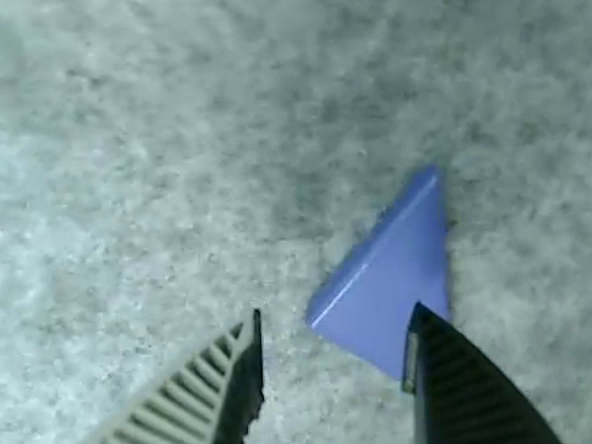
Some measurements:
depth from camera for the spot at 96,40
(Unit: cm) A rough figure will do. Its depth is about 12 cm.
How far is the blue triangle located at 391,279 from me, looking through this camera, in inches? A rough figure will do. Looks like 6 in.
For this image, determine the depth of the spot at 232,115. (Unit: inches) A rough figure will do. Roughly 5 in.
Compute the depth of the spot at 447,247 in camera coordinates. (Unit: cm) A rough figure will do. Close to 14 cm.
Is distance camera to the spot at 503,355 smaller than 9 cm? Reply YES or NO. NO.
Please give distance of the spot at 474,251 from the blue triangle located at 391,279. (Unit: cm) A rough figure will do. ~2 cm
